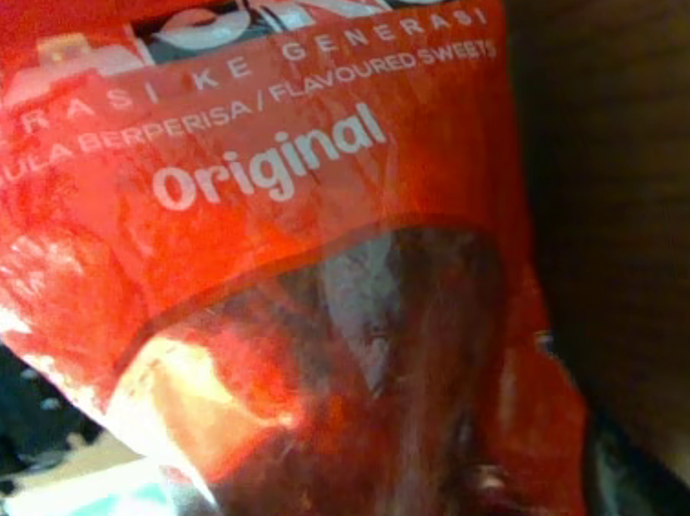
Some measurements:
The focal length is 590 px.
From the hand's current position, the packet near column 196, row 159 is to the left.
